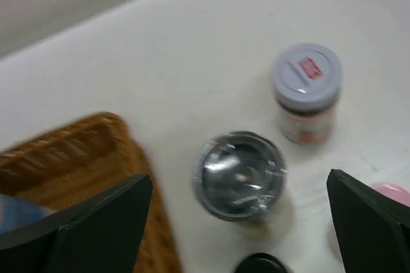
Q: what sideways move puts the gripper in line with the grey-lidded jar seen at (306,90)?
[A] left: 5.5 centimetres
[B] right: 5.5 centimetres
A: B
Q: How far laterally do the gripper fingers have to travel to be aligned with the silver-lidded jar seen at (238,171)?
A: left: 0.2 centimetres
Q: Work out how far the grey-lidded jar seen at (306,90) is from the camera's viewpoint.
[A] 188.3 centimetres
[B] 27.2 centimetres
[C] 51.9 centimetres
[D] 98.9 centimetres
A: B
